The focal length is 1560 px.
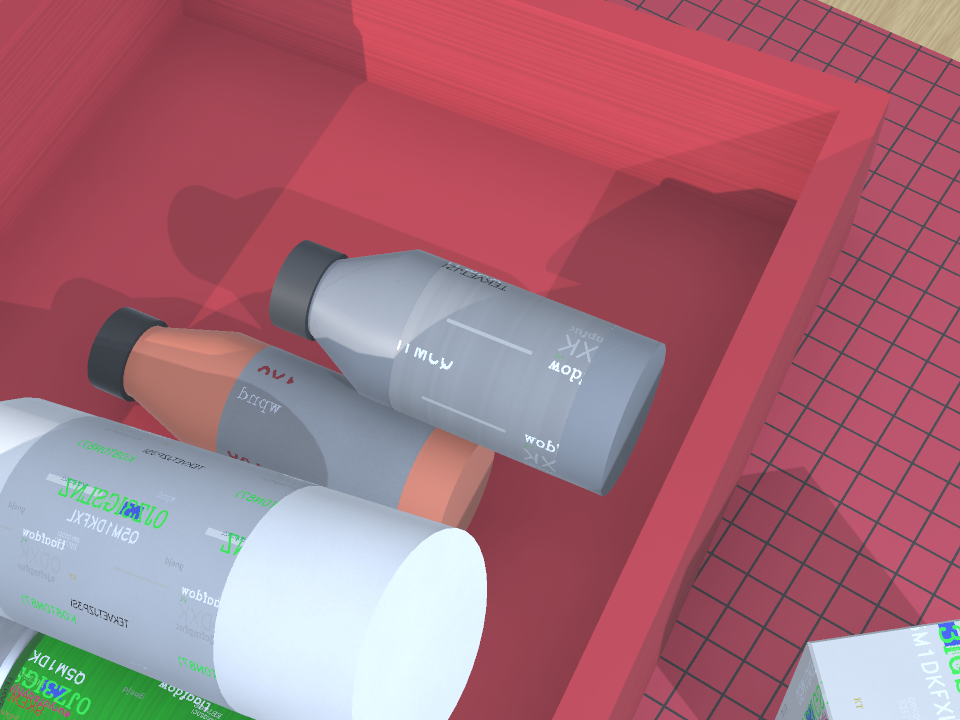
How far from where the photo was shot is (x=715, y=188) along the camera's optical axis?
58.5cm

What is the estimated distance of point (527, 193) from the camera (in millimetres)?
597

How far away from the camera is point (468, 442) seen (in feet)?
1.616

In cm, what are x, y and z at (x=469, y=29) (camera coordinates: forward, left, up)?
(57.6, 0.4, 12.2)

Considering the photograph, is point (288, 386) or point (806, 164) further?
point (806, 164)

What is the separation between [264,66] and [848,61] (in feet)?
0.780

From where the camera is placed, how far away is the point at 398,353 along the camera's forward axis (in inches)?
18.52

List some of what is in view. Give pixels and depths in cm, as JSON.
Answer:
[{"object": "bottle", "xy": [287, 416], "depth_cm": 49.8}]

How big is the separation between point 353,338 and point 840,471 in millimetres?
178

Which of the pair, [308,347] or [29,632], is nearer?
[29,632]

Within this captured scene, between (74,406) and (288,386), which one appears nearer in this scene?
(288,386)

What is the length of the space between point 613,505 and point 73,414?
18.9 centimetres

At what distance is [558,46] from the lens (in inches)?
22.10

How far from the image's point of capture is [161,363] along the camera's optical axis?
515 millimetres

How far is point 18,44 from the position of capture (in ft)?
1.813

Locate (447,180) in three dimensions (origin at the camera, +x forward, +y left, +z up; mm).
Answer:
(601, 13, 69)

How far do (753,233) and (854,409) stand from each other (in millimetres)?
81

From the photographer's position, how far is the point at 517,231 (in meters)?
0.588
